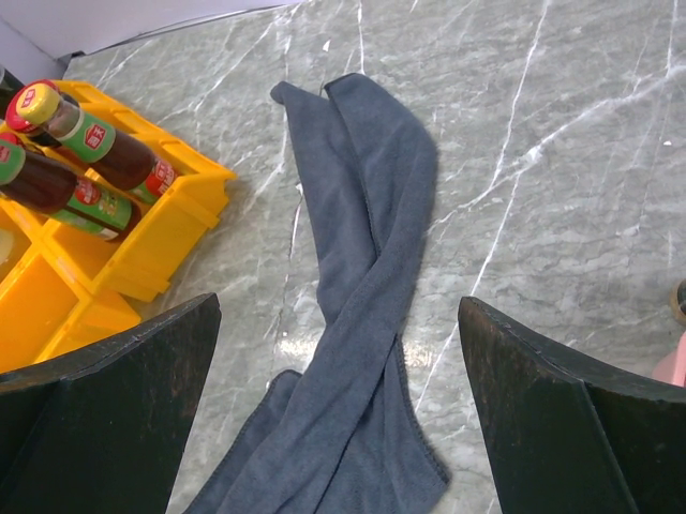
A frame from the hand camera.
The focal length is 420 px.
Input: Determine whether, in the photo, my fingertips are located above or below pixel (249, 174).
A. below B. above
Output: A
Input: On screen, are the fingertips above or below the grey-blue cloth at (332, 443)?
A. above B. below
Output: A
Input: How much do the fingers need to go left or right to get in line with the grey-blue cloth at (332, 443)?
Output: 9 mm left
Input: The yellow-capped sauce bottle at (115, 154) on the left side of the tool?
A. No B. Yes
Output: B
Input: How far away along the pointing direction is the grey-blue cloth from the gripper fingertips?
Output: 16 mm
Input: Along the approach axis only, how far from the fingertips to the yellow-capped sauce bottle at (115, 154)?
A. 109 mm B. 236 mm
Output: B
